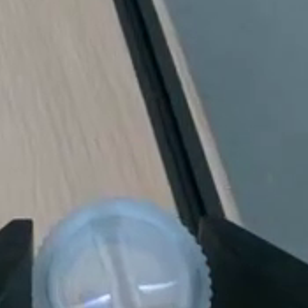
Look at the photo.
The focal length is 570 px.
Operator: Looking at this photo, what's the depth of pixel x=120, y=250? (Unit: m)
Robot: about 0.096m
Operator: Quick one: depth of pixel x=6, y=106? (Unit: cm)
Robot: about 18.6cm
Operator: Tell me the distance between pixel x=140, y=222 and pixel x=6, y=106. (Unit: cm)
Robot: about 10.4cm
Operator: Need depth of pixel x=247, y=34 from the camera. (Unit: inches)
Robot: about 43.0in
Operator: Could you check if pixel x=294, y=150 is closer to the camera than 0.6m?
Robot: nope
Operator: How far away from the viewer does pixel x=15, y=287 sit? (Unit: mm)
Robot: about 80mm
